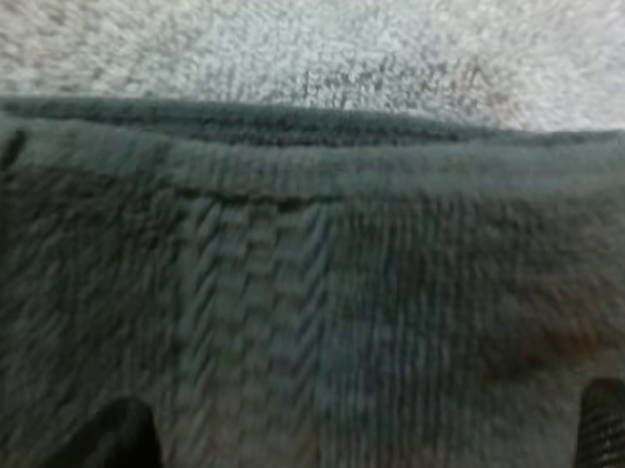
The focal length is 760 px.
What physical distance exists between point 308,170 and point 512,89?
0.172 ft

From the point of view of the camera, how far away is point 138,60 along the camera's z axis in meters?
0.152

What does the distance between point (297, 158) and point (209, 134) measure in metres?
0.018

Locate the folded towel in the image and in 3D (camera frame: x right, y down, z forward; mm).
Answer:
(328, 293), at (3, 10, 123)

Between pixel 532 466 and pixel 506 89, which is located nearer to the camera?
pixel 532 466

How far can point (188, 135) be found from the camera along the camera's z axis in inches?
5.06

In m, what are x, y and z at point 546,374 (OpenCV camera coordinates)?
(0.038, 0.023, 0.123)

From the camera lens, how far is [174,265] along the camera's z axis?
0.417 feet

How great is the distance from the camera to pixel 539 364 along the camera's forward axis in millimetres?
122

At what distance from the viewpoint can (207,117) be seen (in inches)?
5.37

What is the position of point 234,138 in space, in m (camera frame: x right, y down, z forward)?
(-0.013, -0.016, 0.130)

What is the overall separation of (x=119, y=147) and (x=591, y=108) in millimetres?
90

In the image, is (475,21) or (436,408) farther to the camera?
(475,21)

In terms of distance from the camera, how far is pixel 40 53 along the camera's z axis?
0.152m

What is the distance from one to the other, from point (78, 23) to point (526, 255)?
0.096 meters

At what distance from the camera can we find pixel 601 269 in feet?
0.388

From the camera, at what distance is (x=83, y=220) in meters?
0.124
